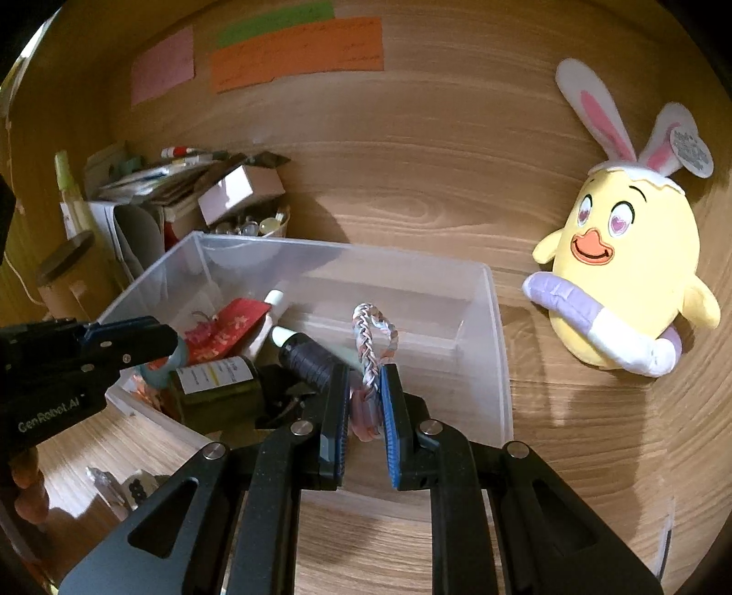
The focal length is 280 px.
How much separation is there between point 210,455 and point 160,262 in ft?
0.651

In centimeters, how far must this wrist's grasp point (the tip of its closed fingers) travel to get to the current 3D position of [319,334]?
11.4

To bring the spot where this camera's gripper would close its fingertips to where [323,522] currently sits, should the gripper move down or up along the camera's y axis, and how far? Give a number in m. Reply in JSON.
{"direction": "down", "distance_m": 0.088}

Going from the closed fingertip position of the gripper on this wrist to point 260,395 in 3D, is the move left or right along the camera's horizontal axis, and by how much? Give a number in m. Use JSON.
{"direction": "left", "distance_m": 0.060}

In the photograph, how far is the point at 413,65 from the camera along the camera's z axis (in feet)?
0.633

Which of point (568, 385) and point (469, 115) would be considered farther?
point (469, 115)

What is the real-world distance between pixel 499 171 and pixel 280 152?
24.1cm

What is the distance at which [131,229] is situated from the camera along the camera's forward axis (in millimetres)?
212

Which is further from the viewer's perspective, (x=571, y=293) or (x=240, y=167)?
(x=240, y=167)

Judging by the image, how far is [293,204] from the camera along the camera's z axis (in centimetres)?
32.2

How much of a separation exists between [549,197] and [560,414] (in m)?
0.215

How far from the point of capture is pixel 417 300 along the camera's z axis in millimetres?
215

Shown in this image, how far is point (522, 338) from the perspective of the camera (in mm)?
227

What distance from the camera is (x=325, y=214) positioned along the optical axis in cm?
32.2

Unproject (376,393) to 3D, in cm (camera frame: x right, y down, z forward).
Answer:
(0.6, 3.5, 10.7)

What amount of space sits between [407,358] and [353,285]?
7.1 centimetres

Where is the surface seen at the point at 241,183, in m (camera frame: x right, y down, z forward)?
(-0.117, -0.119, 0.243)

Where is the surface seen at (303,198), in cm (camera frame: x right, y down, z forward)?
(-6.9, -12.6, 31.5)

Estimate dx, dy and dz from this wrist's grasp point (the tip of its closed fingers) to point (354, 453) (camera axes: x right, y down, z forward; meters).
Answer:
(-0.005, 0.056, 0.030)

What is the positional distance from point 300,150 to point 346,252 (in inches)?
6.47

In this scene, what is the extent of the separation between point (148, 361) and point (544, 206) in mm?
365

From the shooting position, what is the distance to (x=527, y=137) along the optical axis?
0.674ft

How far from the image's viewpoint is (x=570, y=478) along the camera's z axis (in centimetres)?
12.5

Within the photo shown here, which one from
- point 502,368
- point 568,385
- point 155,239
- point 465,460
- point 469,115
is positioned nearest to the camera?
point 465,460

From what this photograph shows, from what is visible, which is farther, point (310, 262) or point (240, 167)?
point (240, 167)

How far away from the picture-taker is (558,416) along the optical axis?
16.5cm

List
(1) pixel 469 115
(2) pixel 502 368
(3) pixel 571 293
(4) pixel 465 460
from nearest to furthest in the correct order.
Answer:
(4) pixel 465 460 → (2) pixel 502 368 → (3) pixel 571 293 → (1) pixel 469 115
